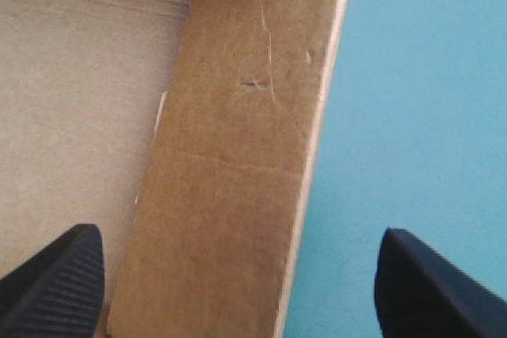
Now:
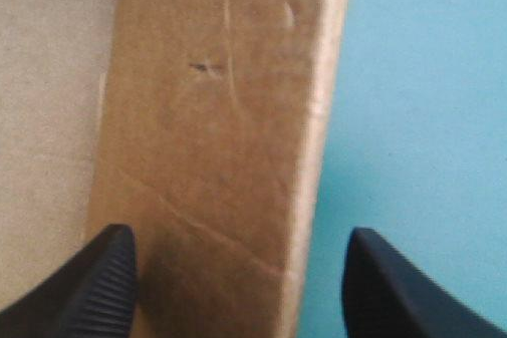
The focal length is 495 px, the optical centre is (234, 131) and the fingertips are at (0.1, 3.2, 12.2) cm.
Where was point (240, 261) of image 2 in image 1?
[276, 176]
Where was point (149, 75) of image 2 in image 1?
[207, 91]
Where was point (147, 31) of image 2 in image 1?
[207, 66]
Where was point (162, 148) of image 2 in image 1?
[218, 131]
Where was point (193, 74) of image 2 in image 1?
[244, 88]
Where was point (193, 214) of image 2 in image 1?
[242, 162]
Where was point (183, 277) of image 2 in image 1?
[234, 197]
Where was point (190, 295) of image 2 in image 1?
[240, 204]
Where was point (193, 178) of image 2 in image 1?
[242, 143]
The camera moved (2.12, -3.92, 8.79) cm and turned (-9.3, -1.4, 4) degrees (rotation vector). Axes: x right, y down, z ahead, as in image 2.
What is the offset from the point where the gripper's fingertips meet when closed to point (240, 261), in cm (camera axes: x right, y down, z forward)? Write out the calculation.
Same point in image 1: (276, 176)
Lens distortion: small
With the camera's turn undone = (276, 176) rotated by (9.3, 1.4, -4) degrees = (288, 92)
Disparity in y = 92 - 261 = -169 px
Pixels from centre = 92 - 131 = -39 px
Depth = (focal length × move down - pixels from centre × move ahead) / disparity = (495 × (-3.92) - (-39) × 8.79) / (-169) = (-1940.4 - (-342.81)) / (-169) = -1597.59 / (-169) = 9.5 cm
Right of the camera = (x - centre x) × depth / focal length = (240 - 234) × 9.5 / 495 = 0.1 cm
Down from the camera = (y - centre y) × depth / focal length = (261 - 131) × 9.5 / 495 = 2.5 cm
From the fingertips = (right, down, depth) - fingertips = (0.1, 2.5, 9.5) - (0.1, 3.2, 12.2) = (0.0, -0.7, -2.7) cm
Between the fingers? maybe
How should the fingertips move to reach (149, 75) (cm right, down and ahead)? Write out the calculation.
Same point in image 1: (207, 91)
Lens distortion: small
With the camera's turn undone = (207, 91) rotated by (9.3, 1.4, -4) degrees = (213, 10)
Disparity in y = 10 - 75 = -65 px
Pixels from centre = 10 - 131 = -121 px
Depth = (focal length × move down - pixels from centre × move ahead) / disparity = (495 × (-3.92) - (-121) × 8.79) / (-65) = (-1940.4 - (-1063.59)) / (-65) = -876.81 / (-65) = 13.5 cm
Right of the camera = (x - centre x) × depth / focal length = (149 - 234) × 13.5 / 495 = -2.3 cm
Down from the camera = (y - centre y) × depth / focal length = (75 - 131) × 13.5 / 495 = -1.5 cm
From the fingertips = (right, down, depth) - fingertips = (-2.3, -1.5, 13.5) - (0.1, 3.2, 12.2) = (-2.4, -4.7, 1.3) cm
Between the fingers? no
